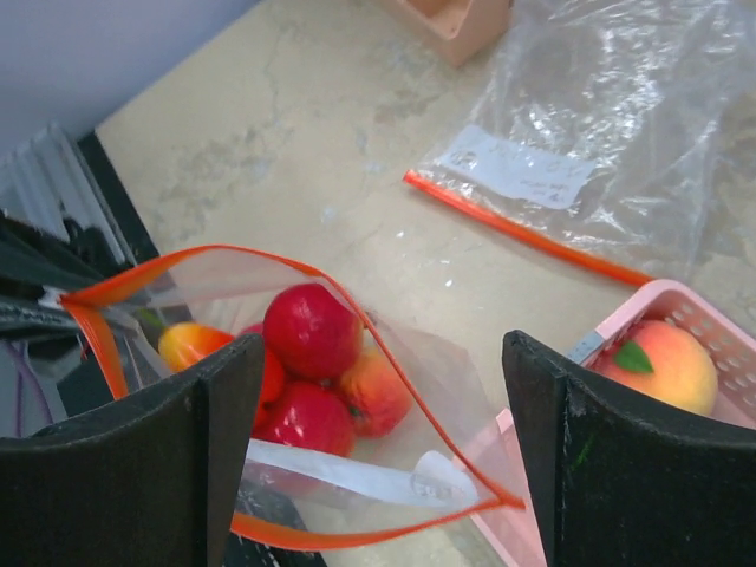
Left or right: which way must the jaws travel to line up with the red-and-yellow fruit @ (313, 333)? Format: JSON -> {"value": "left"}
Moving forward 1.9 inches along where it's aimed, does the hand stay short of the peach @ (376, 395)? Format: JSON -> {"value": true}
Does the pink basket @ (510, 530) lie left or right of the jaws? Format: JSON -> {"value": "right"}
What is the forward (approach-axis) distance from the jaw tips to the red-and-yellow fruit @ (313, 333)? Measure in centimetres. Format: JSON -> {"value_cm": 8.3}
